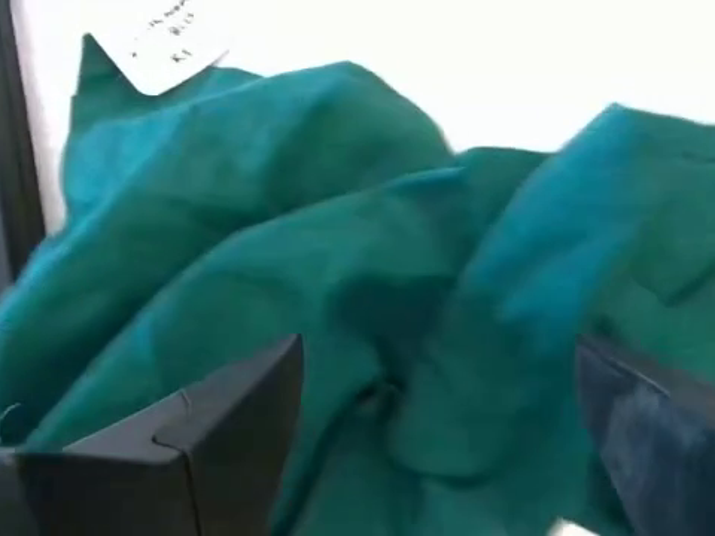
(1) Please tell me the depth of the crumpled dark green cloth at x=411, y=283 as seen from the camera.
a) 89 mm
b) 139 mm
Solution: b
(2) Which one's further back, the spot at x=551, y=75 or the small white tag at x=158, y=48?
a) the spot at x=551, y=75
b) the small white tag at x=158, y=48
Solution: b
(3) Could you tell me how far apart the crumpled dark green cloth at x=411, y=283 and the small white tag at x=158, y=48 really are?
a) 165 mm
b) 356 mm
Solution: a
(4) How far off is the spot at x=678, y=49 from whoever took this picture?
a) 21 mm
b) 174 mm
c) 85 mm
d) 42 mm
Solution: b
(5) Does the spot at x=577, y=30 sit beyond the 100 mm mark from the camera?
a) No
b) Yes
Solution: b
